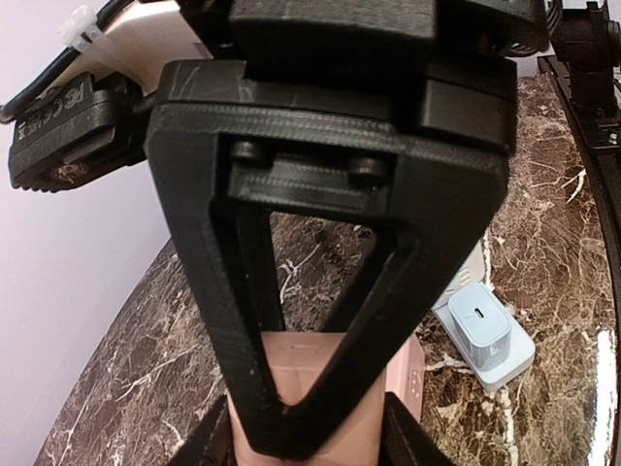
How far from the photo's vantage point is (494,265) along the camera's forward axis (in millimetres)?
260

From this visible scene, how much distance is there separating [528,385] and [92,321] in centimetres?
66.6

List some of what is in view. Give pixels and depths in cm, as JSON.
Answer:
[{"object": "light blue charger", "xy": [480, 330], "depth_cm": 16.5}]

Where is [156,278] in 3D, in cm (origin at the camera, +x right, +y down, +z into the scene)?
(-26.5, 8.0, 56.5)

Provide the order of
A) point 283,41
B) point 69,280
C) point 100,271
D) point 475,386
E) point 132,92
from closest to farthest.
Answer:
point 283,41 → point 132,92 → point 475,386 → point 69,280 → point 100,271

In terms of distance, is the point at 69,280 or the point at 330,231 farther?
the point at 69,280

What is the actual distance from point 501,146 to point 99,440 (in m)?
0.525

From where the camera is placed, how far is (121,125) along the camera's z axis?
0.263ft

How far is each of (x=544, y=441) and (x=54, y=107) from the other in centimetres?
29.5

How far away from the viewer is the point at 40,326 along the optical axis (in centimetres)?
45.3

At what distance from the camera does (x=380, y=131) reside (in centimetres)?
4.8

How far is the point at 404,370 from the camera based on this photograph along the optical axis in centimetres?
18.6

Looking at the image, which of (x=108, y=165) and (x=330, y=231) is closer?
(x=108, y=165)

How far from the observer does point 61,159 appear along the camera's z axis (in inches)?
3.15

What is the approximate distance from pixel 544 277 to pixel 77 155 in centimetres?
30.8

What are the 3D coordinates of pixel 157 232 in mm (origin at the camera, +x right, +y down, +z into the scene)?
(-308, -4, 665)

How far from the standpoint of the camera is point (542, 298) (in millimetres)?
214

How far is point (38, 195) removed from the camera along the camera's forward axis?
469 mm
